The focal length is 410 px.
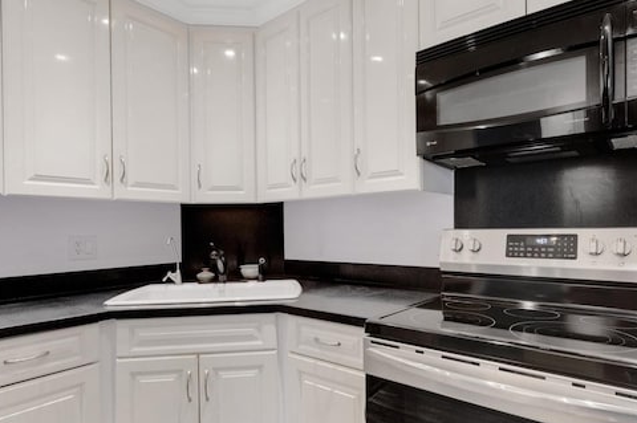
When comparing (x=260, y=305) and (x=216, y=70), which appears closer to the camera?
(x=260, y=305)

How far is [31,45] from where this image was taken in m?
1.69

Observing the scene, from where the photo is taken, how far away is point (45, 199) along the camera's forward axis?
78.3 inches

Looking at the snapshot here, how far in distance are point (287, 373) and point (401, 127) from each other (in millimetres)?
1097

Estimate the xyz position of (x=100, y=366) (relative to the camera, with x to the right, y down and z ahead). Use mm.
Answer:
(-851, 608, 1611)

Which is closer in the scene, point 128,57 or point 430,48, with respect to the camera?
point 430,48

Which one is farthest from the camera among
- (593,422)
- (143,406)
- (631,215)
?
(143,406)

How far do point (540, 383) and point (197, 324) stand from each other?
124cm

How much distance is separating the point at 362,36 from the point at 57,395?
1.83m

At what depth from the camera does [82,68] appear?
1.83 meters

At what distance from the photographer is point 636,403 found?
830mm

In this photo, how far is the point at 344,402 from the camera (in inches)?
57.6

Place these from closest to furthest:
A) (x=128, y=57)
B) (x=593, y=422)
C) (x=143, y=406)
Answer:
(x=593, y=422)
(x=143, y=406)
(x=128, y=57)

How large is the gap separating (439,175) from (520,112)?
1.54ft

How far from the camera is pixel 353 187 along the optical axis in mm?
1812

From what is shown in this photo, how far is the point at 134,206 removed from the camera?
2.34 m

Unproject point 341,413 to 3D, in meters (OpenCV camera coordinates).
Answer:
(0.09, 0.74, 1.47)

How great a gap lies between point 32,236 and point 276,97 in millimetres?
1323

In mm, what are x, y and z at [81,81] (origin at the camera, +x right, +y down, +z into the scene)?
(-1011, -553, 1822)

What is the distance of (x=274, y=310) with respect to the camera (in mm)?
1678

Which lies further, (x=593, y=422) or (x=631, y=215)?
(x=631, y=215)

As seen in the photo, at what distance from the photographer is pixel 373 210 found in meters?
2.12

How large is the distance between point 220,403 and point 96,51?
5.28 ft
